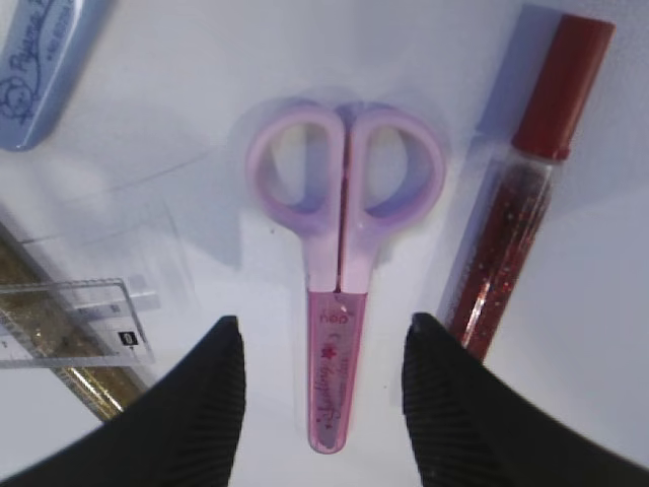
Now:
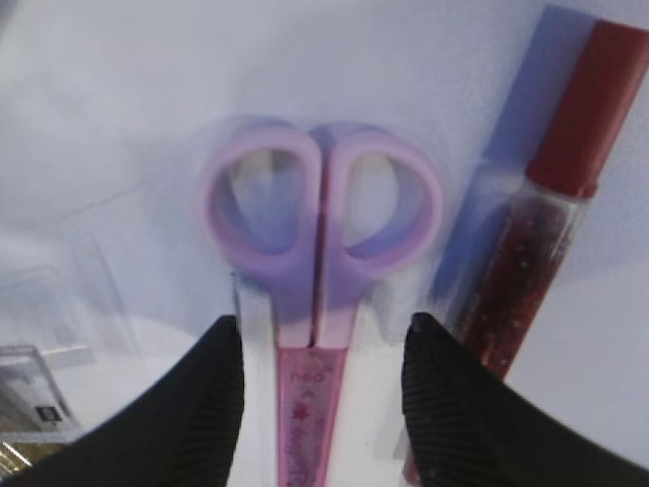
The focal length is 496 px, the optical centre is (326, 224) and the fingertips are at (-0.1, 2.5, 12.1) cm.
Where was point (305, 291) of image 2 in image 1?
[331, 244]
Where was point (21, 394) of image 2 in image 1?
[108, 320]
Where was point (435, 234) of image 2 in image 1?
[438, 197]
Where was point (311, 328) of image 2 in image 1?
[337, 276]
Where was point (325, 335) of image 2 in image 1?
[348, 282]
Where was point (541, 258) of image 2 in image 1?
[524, 212]
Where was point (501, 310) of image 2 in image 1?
[494, 259]
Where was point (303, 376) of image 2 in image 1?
[330, 318]
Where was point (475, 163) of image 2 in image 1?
[470, 135]
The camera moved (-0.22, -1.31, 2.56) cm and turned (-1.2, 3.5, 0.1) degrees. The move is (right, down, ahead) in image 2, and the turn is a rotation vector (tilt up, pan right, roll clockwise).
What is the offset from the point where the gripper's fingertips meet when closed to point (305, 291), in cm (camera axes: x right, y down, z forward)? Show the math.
In image 1: (331, 244)
Lens distortion: small
With the camera's turn undone = (331, 244) rotated by (1.2, -3.5, -0.1) degrees = (301, 234)
Disparity in y = 234 − 291 = -57 px
Pixels from centre = 234 − 224 = 10 px
Depth = (focal length × move down − pixels from centre × move ahead) / disparity = (496 × (-1.31) − 10 × 2.56) / (-57) = (-649.76 − 25.6) / (-57) = -675.36 / (-57) = 11.8 cm
Right of the camera = (x − centre x) × depth / focal length = (305 − 326) × 11.8 / 496 = -0.5 cm
Down from the camera = (y − centre y) × depth / focal length = (291 − 224) × 11.8 / 496 = 1.6 cm
From the fingertips = (right, down, depth) − fingertips = (-0.5, 1.6, 11.8) − (-0.1, 2.5, 12.1) = (-0.4, -0.9, -0.3) cm
Is that point where the fingertips would close? yes
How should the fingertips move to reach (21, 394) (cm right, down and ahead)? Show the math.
In image 1: (108, 320)
Lens distortion: small
With the camera's turn undone = (108, 320) rotated by (1.2, -3.5, -0.1) degrees = (72, 312)
Disparity in y = 312 − 394 = -82 px
Pixels from centre = 312 − 224 = 88 px
Depth = (focal length × move down − pixels from centre × move ahead) / disparity = (496 × (-1.31) − 88 × 2.56) / (-82) = (-649.76 − 225.28) / (-82) = -875.04 / (-82) = 10.7 cm
Right of the camera = (x − centre x) × depth / focal length = (21 − 326) × 10.7 / 496 = -6.6 cm
Down from the camera = (y − centre y) × depth / focal length = (394 − 224) × 10.7 / 496 = 3.7 cm
From the fingertips = (right, down, depth) − fingertips = (-6.6, 3.7, 10.7) − (-0.1, 2.5, 12.1) = (-6.5, 1.2, -1.4) cm
Is that point where the fingertips would close? no
